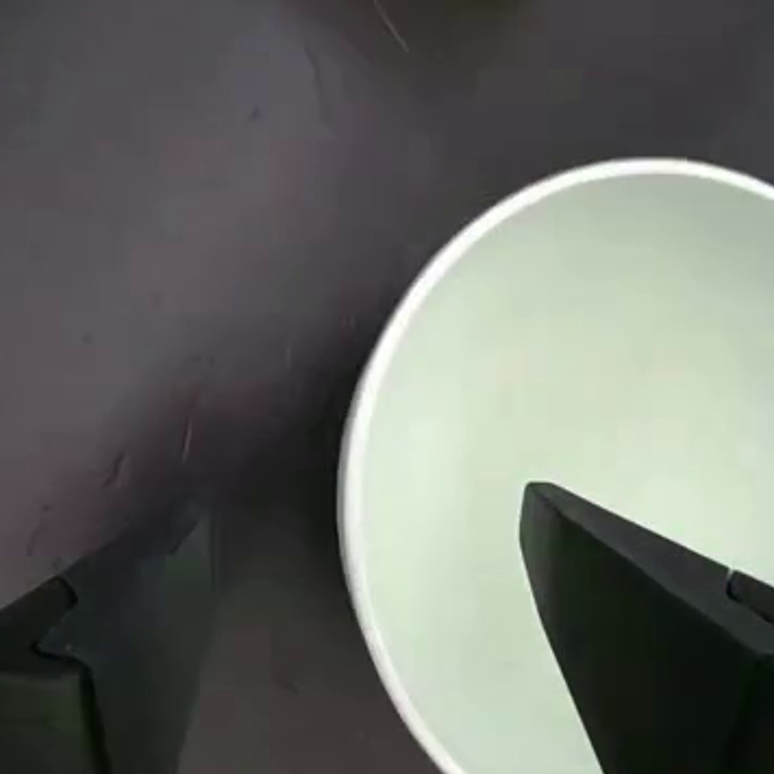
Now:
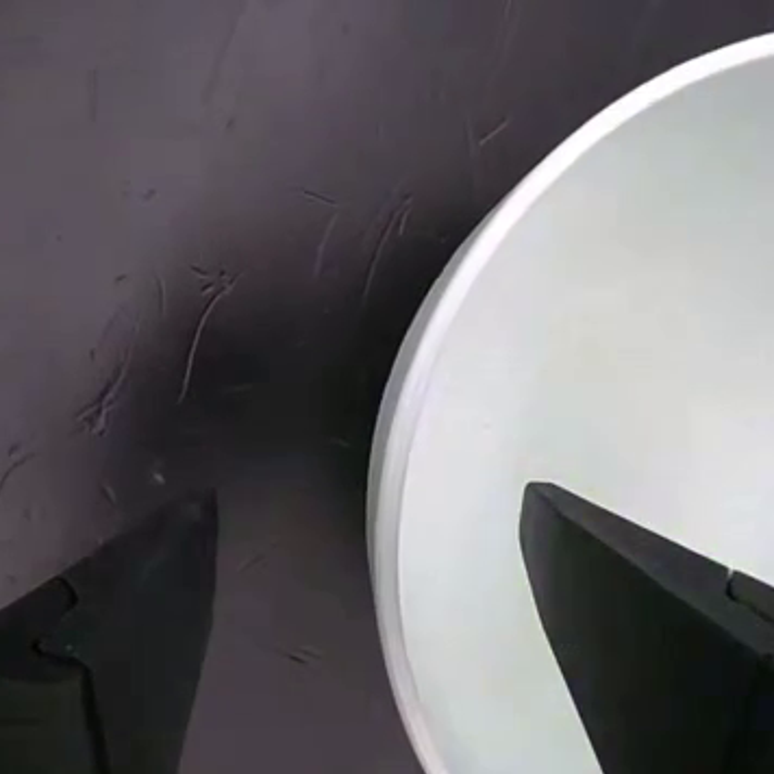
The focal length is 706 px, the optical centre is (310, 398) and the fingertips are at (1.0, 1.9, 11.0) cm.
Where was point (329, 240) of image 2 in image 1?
[294, 335]
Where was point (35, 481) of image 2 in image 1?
[65, 532]
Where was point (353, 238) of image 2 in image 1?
[314, 330]
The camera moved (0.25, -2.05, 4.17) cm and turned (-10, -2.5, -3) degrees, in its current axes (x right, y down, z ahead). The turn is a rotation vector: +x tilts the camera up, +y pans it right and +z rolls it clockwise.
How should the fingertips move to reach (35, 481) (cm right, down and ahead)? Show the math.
Match in image 1: (65, 532)
Lens distortion: small
With the camera's turn undone = (65, 532) rotated by (10, 2.5, 3) degrees = (99, 395)
Shift in y = 395 − 481 = -86 px
Pixels from centre = 395 − 398 = -3 px
Depth = (focal length × move down − pixels from centre × move ahead) ÷ shift = (706 × (-2.05) − (-3) × 4.17) ÷ (-86) = (-1447.3 − (-12.51)) ÷ (-86) = -1434.79 ÷ (-86) = 16.7 cm
Right of the camera = (x − centre x) × depth ÷ focal length = (35 − 310) × 16.7 ÷ 706 = -6.5 cm
Down from the camera = (y − centre y) × depth ÷ focal length = (481 − 398) × 16.7 ÷ 706 = 2.0 cm
From the fingertips = (right, down, depth) − fingertips = (-6.5, 2.0, 16.7) − (1.0, 1.9, 11.0) = (-7.5, 0.1, 5.7) cm
Between the fingers? no
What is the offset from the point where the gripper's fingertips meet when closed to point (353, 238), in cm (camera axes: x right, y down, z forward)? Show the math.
Match in image 1: (314, 330)
Lens distortion: small
With the camera's turn undone = (314, 330) rotated by (10, 2.5, 3) degrees = (353, 203)
Shift in y = 203 − 238 = -35 px
Pixels from centre = 203 − 398 = -195 px
Depth = (focal length × move down − pixels from centre × move ahead) ÷ shift = (706 × (-2.05) − (-195) × 4.17) ÷ (-35) = (-1447.3 − (-813.15)) ÷ (-35) = -634.15 ÷ (-35) = 18.1 cm
Right of the camera = (x − centre x) × depth ÷ focal length = (353 − 310) × 18.1 ÷ 706 = 1.1 cm
Down from the camera = (y − centre y) × depth ÷ focal length = (238 − 398) × 18.1 ÷ 706 = -4.1 cm
From the fingertips = (right, down, depth) − fingertips = (1.1, -4.1, 18.1) − (1.0, 1.9, 11.0) = (0.1, -6.0, 7.1) cm
Between the fingers? no
